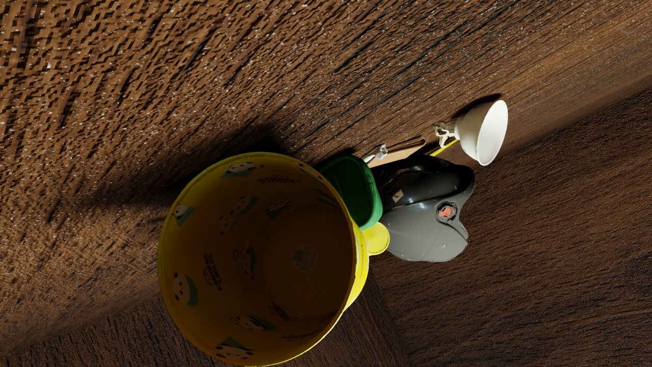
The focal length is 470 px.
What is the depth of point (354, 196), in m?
0.746
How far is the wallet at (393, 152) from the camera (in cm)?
94.1
